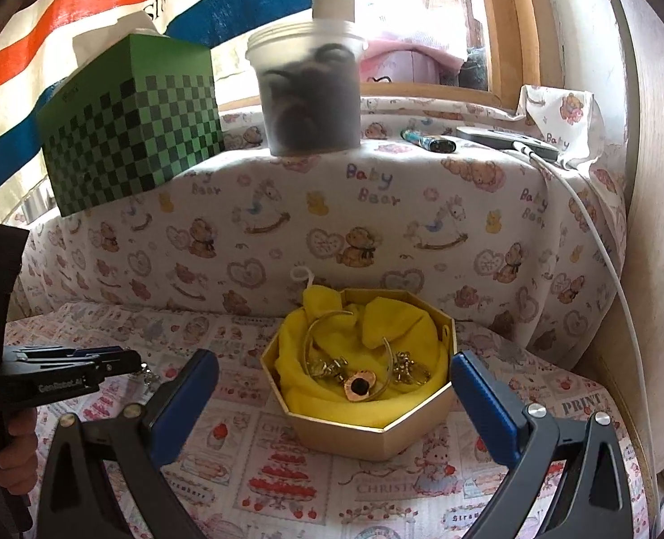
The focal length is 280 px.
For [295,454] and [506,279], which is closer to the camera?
[295,454]

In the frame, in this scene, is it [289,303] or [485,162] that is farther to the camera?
[289,303]

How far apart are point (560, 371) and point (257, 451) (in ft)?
0.853

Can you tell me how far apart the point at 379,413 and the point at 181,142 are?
0.252m

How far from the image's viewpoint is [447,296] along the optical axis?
22.3 centimetres

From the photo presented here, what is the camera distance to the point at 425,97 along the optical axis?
10.13 inches

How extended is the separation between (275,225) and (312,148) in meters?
0.065

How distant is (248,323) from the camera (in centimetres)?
24.5

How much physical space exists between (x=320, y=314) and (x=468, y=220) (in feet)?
0.409

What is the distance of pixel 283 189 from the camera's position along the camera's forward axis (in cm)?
18.7

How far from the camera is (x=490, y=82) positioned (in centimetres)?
25.1

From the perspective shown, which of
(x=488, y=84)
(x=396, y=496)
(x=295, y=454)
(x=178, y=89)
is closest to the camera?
(x=396, y=496)

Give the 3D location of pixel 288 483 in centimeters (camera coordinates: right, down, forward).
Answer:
(-2.6, 12.3, 12.2)

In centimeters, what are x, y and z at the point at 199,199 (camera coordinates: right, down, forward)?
(-10.6, -5.6, 19.7)

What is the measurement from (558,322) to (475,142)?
0.211 m

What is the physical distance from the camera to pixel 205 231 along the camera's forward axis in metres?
0.211

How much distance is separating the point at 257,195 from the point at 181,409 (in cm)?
15.7

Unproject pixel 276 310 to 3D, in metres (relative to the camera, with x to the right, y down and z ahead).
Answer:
(-0.051, 0.038, 0.250)

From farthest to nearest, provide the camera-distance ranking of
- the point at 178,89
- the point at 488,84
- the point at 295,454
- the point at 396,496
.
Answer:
the point at 488,84, the point at 178,89, the point at 295,454, the point at 396,496

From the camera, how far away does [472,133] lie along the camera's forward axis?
187mm

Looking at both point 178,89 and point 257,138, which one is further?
point 257,138

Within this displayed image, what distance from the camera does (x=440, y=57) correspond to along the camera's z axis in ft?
0.896

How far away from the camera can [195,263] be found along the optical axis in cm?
23.0
